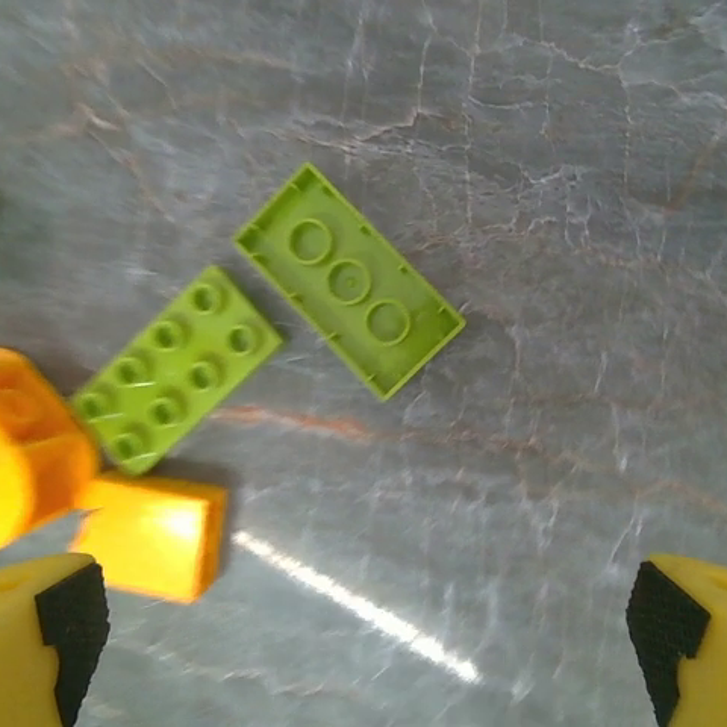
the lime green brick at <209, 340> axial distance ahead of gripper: 0.09 m
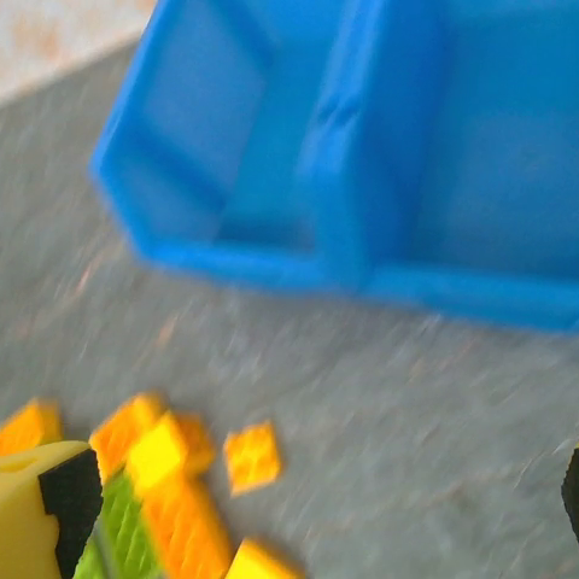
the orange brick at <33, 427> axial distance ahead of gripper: 0.20 m
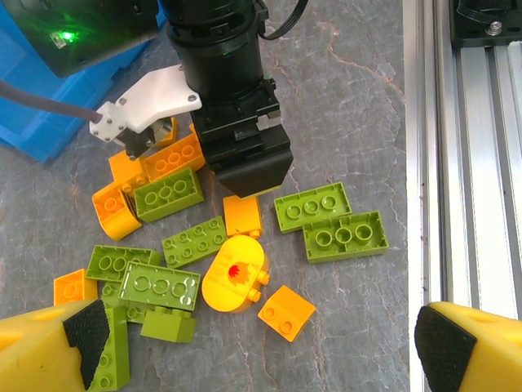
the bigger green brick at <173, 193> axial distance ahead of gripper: 0.21 m
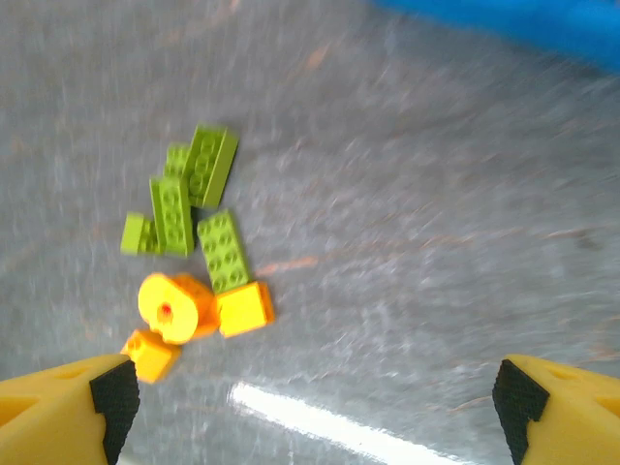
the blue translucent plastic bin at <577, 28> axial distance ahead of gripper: 0.16 m
